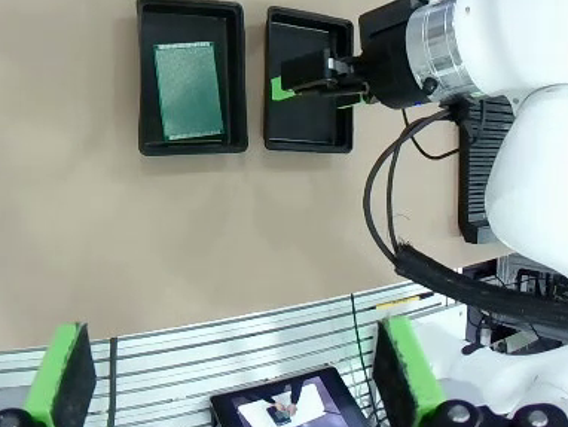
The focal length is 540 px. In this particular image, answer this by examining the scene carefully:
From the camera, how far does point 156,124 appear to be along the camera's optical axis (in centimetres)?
63.1

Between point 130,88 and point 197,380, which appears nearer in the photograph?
point 130,88

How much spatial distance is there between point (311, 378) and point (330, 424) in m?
0.10

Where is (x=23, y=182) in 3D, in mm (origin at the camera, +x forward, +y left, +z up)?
(560, 297, 32)

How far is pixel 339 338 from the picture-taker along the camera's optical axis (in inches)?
38.24

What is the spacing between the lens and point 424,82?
0.41m

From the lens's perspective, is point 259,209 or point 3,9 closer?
point 3,9

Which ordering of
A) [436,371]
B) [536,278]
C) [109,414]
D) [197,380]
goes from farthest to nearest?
[536,278] → [436,371] → [197,380] → [109,414]

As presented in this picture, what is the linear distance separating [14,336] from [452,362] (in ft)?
2.42

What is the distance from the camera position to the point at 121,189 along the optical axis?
2.032ft

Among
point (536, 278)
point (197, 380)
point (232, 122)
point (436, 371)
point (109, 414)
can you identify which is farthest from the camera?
point (536, 278)

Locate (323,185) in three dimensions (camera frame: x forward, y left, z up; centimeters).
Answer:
(75.8, -5.6, 4.0)

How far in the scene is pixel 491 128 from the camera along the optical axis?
0.90 metres

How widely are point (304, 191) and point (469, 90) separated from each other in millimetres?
374

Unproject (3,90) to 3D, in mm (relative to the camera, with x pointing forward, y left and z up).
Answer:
(536, 316, 137)

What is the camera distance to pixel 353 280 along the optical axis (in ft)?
2.63

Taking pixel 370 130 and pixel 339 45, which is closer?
pixel 339 45

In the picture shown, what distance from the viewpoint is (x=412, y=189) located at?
2.763 ft

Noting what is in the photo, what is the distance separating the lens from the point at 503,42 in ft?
1.15

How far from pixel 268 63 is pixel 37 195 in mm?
339

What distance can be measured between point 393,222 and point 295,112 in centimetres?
24.3

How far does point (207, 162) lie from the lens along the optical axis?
0.67m

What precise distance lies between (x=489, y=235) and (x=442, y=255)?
3.56 inches
